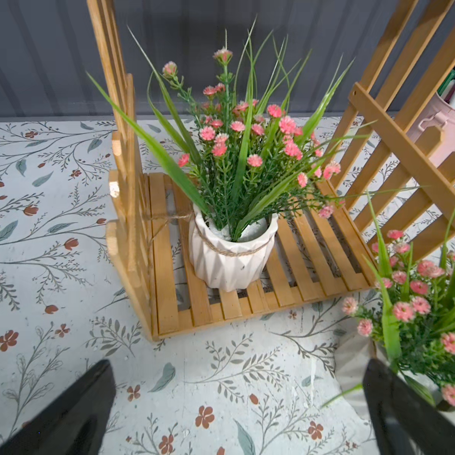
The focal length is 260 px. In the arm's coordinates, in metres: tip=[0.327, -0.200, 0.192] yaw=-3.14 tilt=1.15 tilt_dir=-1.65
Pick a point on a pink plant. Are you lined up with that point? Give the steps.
Pink plant: at (454, 345)
Spot straight below the gripper: (205, 414)
Gap right in the picture ≈ 0.138 m
Gap up in the picture ≈ 0.023 m
Picture right, in the arm's axes = (cos(yaw), sin(yaw)) = (cos(-3.14), sin(-3.14)) = (-1.000, -0.002)
Picture up, in the arm's axes = (-sin(yaw), cos(yaw)) = (0.002, -1.000)
Move = gap right × picture right + gap up × picture up = 0.138 × (-1.000, -0.002) + 0.023 × (0.002, -1.000) = (-0.138, -0.023) m
New position = tip + move = (0.327, -0.200) + (-0.138, -0.023) = (0.189, -0.223) m
Length of the move = √((-0.138)² + (-0.023)²) = 0.140 m
Lined up (within 0.02 m)? 0.140 ≥ 0.02, so no
